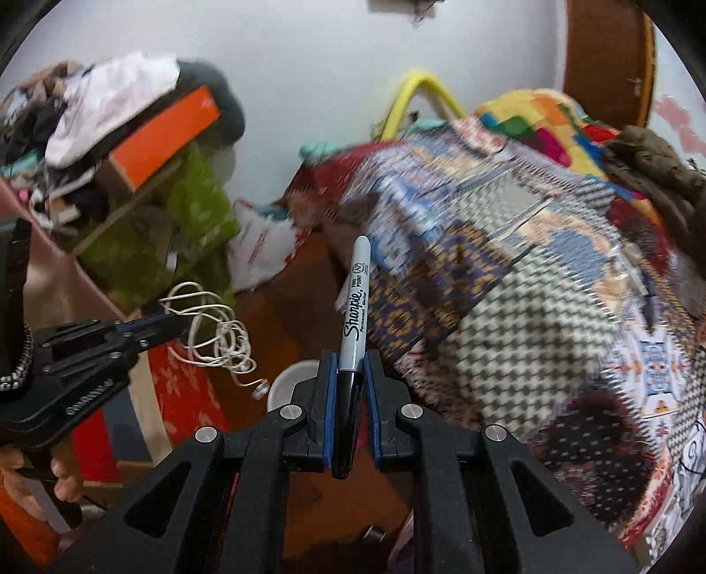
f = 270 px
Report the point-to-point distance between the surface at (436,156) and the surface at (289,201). 358 mm
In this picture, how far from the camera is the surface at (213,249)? 650 mm
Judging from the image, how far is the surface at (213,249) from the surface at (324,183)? 353 mm
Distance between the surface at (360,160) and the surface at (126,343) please 454 mm
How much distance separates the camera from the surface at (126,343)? 120 mm
